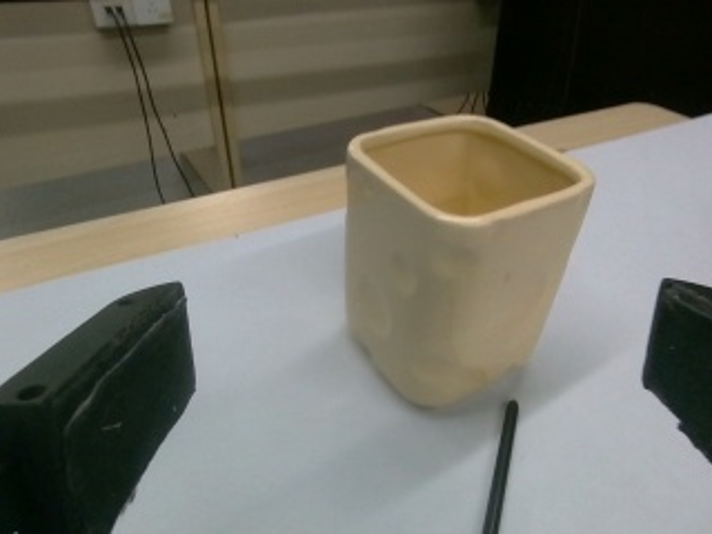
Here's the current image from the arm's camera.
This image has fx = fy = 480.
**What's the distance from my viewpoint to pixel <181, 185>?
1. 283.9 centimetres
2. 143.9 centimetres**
2

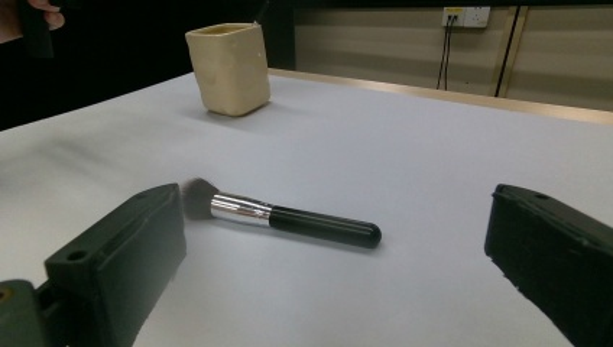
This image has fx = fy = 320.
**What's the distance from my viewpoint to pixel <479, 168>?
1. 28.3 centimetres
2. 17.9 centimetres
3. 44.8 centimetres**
1

